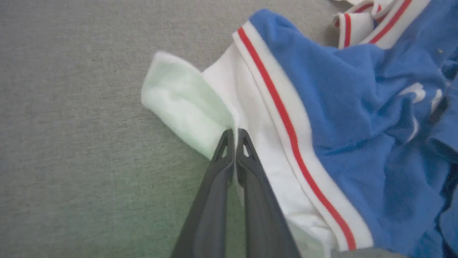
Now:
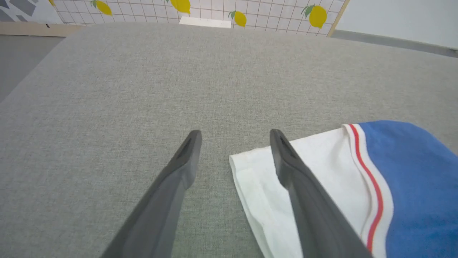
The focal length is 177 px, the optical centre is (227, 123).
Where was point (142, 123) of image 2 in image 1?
out of view
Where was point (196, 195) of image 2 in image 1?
[29, 137]
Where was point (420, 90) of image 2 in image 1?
out of view
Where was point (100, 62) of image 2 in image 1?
out of view
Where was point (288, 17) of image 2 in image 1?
out of view
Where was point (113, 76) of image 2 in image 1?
out of view
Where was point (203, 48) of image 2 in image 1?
out of view
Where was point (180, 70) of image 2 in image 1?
out of view
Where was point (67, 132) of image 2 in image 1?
out of view
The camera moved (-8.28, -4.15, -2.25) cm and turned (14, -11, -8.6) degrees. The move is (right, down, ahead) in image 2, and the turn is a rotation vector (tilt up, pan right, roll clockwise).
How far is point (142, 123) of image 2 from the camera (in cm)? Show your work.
In image 1: out of view, so can't triangulate
Depth ≈ 18.8 cm
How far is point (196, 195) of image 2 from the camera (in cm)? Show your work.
In image 1: (29, 137)
Lens distortion: too large to triangulate
Depth ≈ 15.2 cm
